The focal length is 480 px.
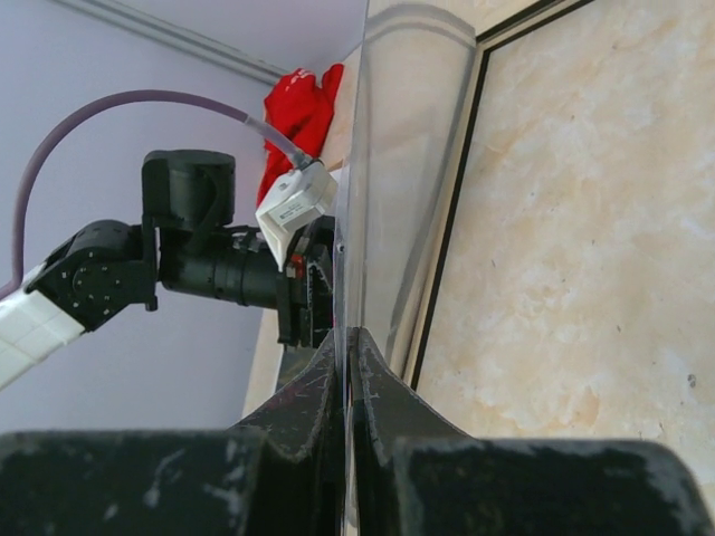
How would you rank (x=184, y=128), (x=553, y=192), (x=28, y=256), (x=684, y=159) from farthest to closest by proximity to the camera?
(x=184, y=128) → (x=28, y=256) → (x=553, y=192) → (x=684, y=159)

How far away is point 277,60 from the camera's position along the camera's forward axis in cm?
88.3

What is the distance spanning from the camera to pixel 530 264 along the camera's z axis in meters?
0.322

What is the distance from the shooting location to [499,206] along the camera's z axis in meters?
0.363

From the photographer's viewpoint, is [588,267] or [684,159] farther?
[588,267]

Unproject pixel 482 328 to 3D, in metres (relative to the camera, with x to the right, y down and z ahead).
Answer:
(0.090, 0.044, 0.349)

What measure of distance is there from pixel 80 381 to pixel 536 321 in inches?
30.21

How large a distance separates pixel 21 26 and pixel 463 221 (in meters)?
0.788

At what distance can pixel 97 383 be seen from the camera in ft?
2.645

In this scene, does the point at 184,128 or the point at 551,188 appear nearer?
the point at 551,188

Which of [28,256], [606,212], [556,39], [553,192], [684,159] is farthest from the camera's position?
[28,256]

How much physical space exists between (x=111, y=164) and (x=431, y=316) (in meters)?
0.665

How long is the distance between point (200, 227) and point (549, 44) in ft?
0.971

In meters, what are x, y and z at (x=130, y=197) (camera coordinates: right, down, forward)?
(-0.390, -0.122, 0.831)

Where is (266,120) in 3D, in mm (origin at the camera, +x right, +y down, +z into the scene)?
(-158, -258, 845)

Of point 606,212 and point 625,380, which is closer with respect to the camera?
point 625,380

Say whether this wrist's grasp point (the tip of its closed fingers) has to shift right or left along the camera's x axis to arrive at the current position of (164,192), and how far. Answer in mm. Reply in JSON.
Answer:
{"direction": "left", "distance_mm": 143}

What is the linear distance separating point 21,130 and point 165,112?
0.722 feet

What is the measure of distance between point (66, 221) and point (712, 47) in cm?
85.5

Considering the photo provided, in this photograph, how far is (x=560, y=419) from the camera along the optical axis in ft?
0.898

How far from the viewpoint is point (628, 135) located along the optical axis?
27.5cm

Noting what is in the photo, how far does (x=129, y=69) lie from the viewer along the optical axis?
0.825 metres

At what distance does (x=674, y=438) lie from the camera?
0.217 m

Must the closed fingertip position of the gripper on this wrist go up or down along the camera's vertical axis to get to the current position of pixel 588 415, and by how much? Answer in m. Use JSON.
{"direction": "down", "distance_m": 0.059}

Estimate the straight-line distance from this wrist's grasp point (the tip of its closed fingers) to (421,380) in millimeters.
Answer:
266

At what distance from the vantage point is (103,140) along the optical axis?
0.811m

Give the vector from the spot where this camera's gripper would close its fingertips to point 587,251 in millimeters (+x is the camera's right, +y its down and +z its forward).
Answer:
(138, -31, 134)
